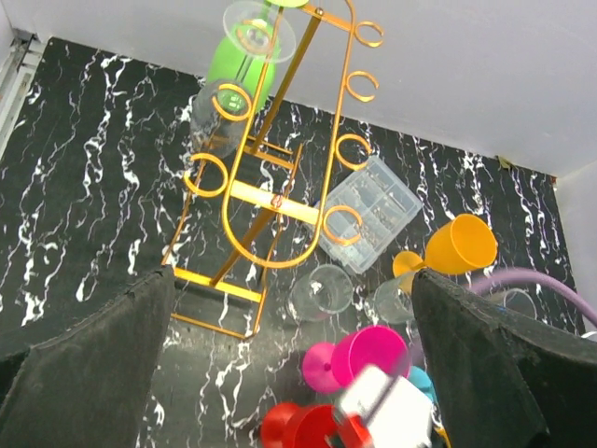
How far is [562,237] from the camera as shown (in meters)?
0.916

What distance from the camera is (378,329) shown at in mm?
493

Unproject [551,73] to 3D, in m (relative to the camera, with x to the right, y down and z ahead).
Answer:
(0.450, -0.267, 0.711)

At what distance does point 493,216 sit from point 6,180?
0.889m

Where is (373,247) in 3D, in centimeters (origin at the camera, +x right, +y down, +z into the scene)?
(12.8, 4.1, 68.6)

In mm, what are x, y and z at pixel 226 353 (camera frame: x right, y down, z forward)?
(-104, 186, 579)

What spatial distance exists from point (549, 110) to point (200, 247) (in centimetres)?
72.2

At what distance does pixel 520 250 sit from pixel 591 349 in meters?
0.888

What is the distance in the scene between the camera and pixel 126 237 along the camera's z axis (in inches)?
23.31

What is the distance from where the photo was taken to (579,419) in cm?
6.2

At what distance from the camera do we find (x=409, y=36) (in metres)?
0.660

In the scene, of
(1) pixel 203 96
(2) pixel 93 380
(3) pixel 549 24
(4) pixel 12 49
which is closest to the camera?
(2) pixel 93 380

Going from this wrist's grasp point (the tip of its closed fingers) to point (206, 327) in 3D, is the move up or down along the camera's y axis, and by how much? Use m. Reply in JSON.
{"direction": "down", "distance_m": 0.130}

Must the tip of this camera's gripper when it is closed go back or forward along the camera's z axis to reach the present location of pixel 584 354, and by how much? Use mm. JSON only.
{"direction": "back", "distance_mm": 79}

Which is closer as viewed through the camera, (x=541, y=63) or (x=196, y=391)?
(x=196, y=391)

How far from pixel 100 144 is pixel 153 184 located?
4.10 inches

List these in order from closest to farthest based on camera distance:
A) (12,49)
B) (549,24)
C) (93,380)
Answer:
(93,380)
(549,24)
(12,49)

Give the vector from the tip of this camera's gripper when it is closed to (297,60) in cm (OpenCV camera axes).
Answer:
(0.1, -21.5, 33.4)

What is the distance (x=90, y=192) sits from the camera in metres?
0.600

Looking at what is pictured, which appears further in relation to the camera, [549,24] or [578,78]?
[578,78]

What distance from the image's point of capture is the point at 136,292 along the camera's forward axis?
117 millimetres

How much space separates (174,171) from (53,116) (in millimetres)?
201

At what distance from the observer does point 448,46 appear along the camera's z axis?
672 millimetres

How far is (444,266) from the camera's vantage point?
62.2 cm

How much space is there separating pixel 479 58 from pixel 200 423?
2.378ft

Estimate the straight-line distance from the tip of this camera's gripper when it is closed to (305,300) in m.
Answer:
0.415
